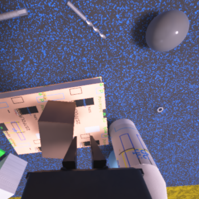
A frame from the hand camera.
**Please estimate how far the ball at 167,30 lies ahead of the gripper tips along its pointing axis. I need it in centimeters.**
4.7

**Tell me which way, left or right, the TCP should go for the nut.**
right

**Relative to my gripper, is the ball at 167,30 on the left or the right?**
right

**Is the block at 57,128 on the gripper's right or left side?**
left

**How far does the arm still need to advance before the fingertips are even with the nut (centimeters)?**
8.0

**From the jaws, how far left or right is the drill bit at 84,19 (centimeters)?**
0.3 right

